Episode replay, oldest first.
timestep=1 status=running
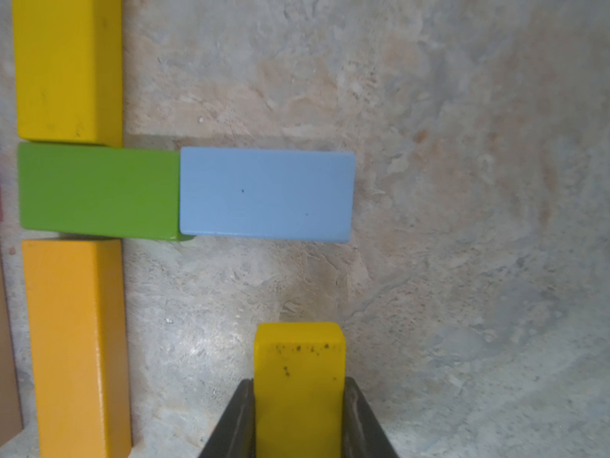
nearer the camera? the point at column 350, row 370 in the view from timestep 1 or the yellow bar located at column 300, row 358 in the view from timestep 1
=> yellow bar located at column 300, row 358 in the view from timestep 1
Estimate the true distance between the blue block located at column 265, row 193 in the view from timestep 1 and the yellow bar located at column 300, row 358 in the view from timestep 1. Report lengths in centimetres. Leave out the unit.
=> 5
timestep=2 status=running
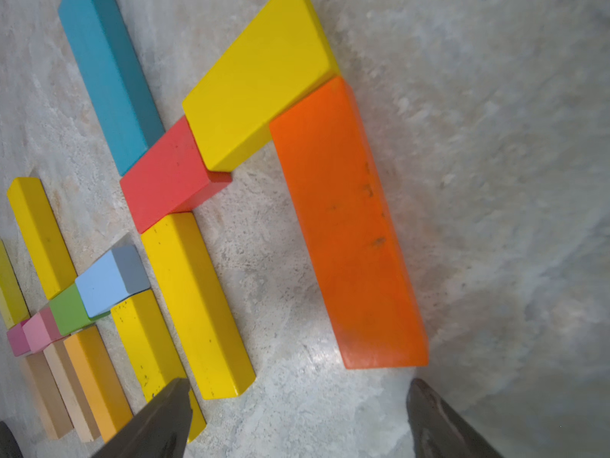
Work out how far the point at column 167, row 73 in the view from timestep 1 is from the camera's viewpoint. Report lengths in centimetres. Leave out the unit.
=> 10
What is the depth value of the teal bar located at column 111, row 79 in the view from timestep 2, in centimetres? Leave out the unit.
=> 13
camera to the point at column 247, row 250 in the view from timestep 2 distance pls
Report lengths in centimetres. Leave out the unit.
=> 12
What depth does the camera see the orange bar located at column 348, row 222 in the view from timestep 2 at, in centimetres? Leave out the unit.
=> 9
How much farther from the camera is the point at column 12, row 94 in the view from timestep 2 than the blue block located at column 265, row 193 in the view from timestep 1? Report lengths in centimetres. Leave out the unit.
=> 12
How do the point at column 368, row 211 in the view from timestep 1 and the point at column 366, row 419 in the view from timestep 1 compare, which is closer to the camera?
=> point at column 366, row 419 in the view from timestep 1
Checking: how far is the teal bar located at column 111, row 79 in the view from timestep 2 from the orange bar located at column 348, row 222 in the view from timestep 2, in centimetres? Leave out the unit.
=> 14
